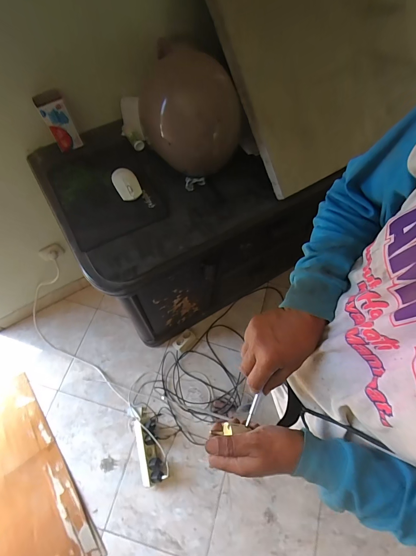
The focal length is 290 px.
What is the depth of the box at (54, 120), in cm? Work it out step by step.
Edge pixels: (43, 92), (72, 149)
Real size ≈ 16.6 cm
Apparent size = √((72 − 43)² + (149 − 92)²) = 64 px
Distance = focal length × real size ÷ apparent size = 290 × 16.6 ÷ 64 = 75.2 cm
